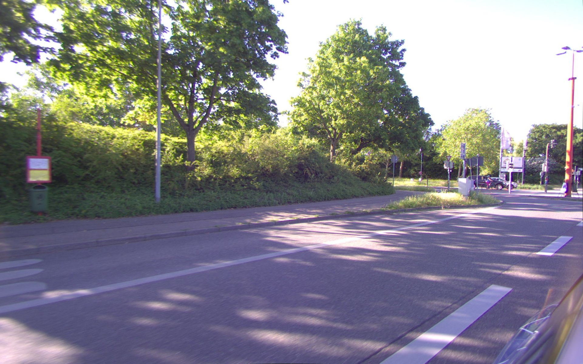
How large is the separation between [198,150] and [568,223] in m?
15.9

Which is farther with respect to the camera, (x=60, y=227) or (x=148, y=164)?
(x=148, y=164)

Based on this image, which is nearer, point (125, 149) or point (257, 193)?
point (125, 149)

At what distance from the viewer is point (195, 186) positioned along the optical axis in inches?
506

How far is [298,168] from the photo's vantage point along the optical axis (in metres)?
17.4

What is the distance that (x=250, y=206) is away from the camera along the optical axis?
42.4 ft

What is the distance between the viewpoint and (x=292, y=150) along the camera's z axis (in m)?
16.9

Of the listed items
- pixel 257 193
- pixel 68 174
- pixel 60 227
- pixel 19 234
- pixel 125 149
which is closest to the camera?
pixel 19 234

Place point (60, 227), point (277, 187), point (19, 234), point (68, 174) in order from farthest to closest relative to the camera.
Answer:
point (277, 187), point (68, 174), point (60, 227), point (19, 234)

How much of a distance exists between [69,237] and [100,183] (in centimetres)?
439

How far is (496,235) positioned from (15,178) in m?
14.3

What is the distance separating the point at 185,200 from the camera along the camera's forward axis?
11.3 m

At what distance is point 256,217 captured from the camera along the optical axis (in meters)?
10.5

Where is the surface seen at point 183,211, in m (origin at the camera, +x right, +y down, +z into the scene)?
(-3.83, 1.17, 11.10)

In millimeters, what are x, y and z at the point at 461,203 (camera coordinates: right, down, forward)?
(9433, 1285, 16305)

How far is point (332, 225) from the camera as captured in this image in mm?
9753

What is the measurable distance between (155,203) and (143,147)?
191 inches

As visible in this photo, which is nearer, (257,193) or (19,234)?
(19,234)

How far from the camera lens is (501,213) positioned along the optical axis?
42.6 ft

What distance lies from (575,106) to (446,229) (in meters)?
27.4

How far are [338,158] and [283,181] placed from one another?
24.4ft

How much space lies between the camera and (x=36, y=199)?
8.46 m

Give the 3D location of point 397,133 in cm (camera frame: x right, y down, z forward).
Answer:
(863, -345, 2374)
